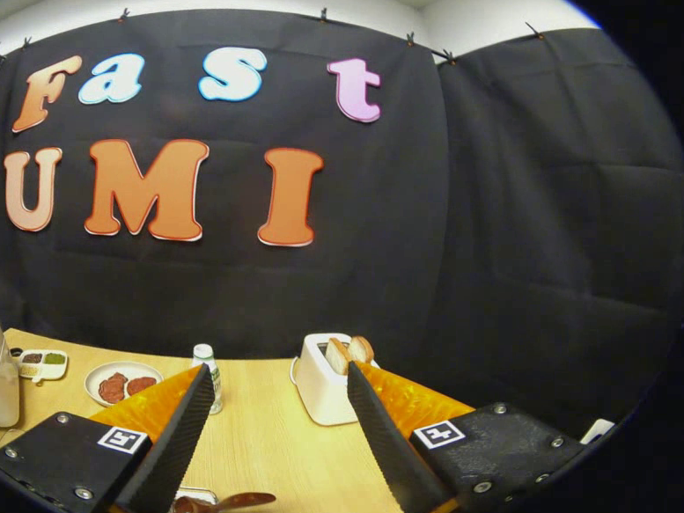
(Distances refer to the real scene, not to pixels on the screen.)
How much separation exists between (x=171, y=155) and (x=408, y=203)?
0.747 meters

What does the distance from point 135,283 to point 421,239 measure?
0.929m

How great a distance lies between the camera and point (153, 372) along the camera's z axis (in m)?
0.539

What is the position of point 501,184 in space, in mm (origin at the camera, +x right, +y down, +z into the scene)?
(511, -236, 750)

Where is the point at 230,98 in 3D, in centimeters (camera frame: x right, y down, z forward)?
(-29.3, -51.4, 64.0)

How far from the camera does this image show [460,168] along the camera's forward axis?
2.940 feet

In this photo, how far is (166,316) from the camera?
704mm

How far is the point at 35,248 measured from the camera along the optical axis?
488 mm

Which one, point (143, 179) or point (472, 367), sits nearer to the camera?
point (143, 179)

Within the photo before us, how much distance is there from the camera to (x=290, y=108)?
71.3 cm

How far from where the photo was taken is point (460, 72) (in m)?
0.824

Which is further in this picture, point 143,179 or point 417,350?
point 417,350

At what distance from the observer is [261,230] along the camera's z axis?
75.2cm

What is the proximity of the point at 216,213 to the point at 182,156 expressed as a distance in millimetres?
208

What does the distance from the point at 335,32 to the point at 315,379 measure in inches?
47.33

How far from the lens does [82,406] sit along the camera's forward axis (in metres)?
0.328

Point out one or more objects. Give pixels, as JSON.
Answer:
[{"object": "small seasoning dish", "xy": [40, 362]}, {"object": "white bottle", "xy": [207, 361]}]
